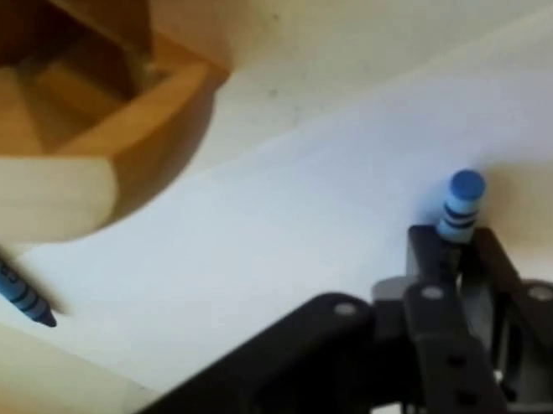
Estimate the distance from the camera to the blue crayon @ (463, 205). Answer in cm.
14.1 cm
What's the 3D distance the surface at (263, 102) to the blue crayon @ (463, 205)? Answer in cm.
5.2 cm
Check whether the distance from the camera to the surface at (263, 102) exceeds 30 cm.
no
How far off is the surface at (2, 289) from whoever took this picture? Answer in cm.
21.4 cm
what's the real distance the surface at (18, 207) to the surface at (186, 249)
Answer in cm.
9.1 cm
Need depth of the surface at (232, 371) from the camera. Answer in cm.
10.2 cm
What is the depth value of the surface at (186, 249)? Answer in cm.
19.5 cm
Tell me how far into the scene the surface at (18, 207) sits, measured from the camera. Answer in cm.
10.6 cm
